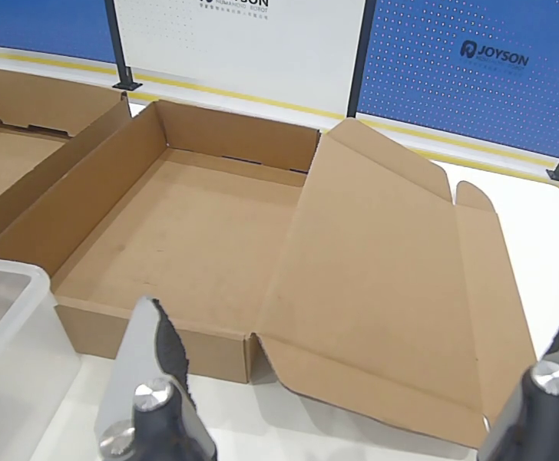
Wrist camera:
Work out which of point (405, 194) and point (44, 33) is closer to the camera.
point (405, 194)
Can you tell if point (163, 107) is more than 0.4 m away from the camera? Return a boolean.
true
what depth is point (52, 62) at
2.80 m
Judging by depth only, is point (51, 14) nearer to the viewer than point (315, 340)? Return a boolean.
false
